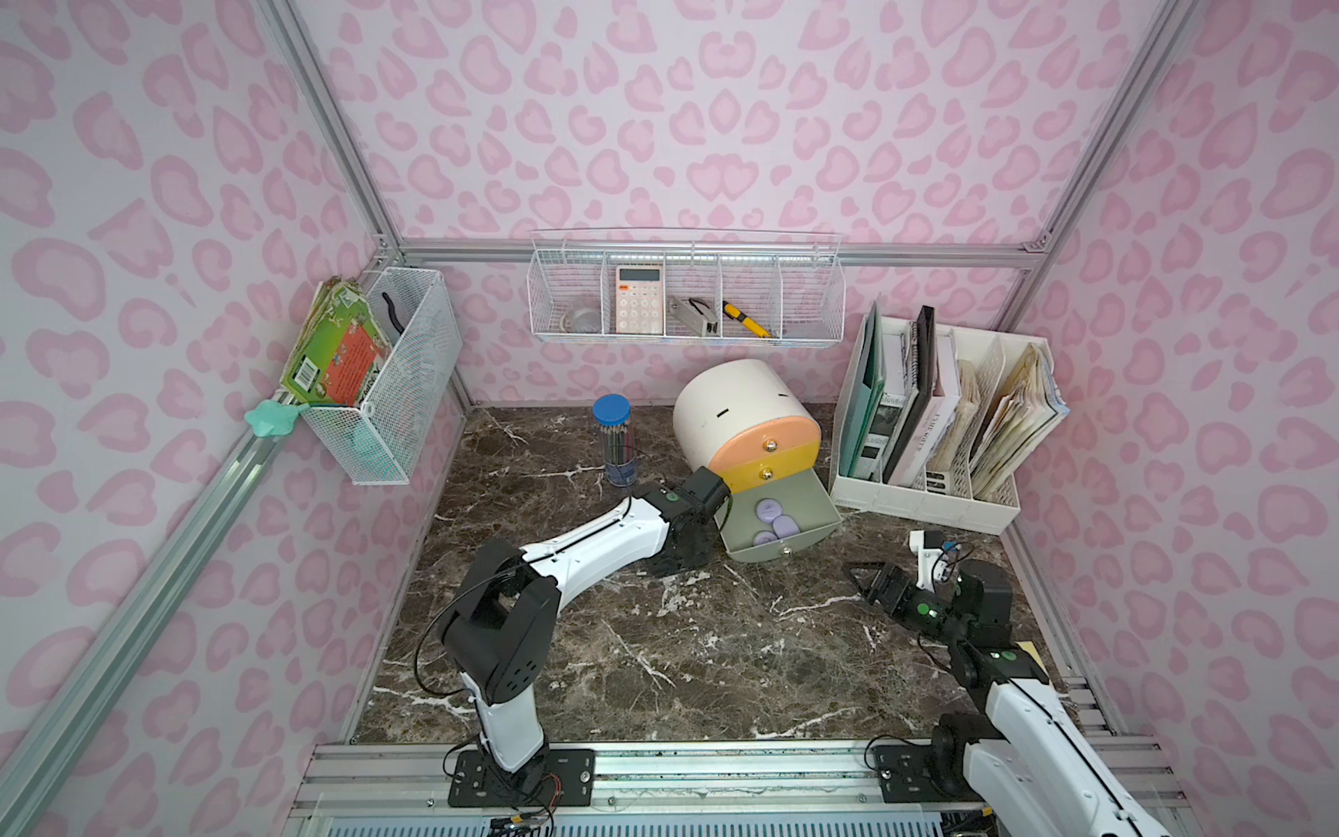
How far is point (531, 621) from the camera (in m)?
0.46
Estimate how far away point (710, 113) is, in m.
0.82
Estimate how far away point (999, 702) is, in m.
0.57
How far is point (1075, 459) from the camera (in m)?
0.94
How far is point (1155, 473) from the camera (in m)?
0.79
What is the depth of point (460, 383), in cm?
121.5
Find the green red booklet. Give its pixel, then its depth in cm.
(339, 347), 74.0 cm
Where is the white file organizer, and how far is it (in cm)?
(920, 423), 85.5 cm
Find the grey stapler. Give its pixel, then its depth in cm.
(687, 310), 103.4 cm
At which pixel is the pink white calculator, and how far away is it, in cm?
(639, 292), 96.5 cm
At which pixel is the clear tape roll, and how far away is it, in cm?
(587, 321), 99.6 cm
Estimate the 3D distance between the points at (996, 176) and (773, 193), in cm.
37.6
